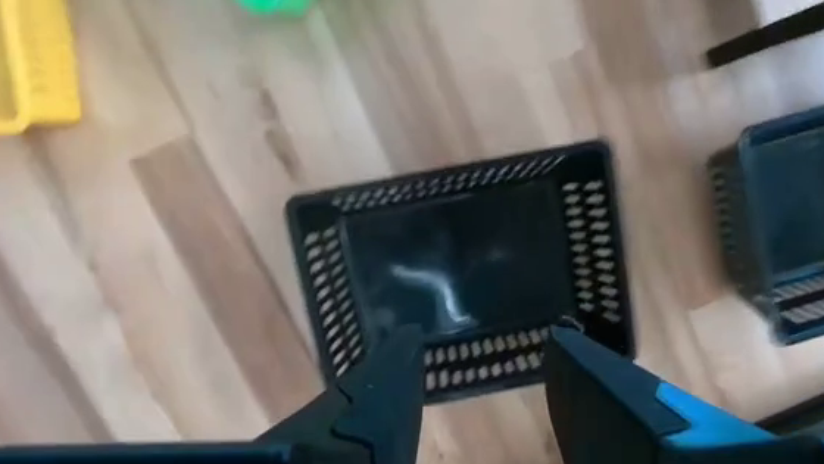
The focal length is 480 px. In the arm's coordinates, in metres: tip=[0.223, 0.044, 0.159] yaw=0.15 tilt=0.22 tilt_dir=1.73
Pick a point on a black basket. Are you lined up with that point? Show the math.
Black basket: pixel (462, 274)
Spot straight below the gripper: (459, 252)
Error right in the image ≈ 0.002 m
Error up in the image ≈ -0.012 m
Image right, in the arm's axes = (cos(yaw), sin(yaw)) = (cos(0.15), sin(0.15)) = (0.989, 0.149)
Image up, in the arm's axes = (-sin(yaw), cos(yaw)) = (-0.149, 0.989)
Move = error right × image right + error up × image up = 0.002 × (0.989, 0.149) + (-0.012) × (-0.149, 0.989) = (0.004, -0.012) m
Goal = tip + move = (0.223, 0.044) + (0.004, -0.012) = (0.227, 0.032) m
Length of the move = √(0.004² + (-0.012)²) = 0.013 m
Lined up (within 0.02 m)? 0.013 < 0.02, so yes
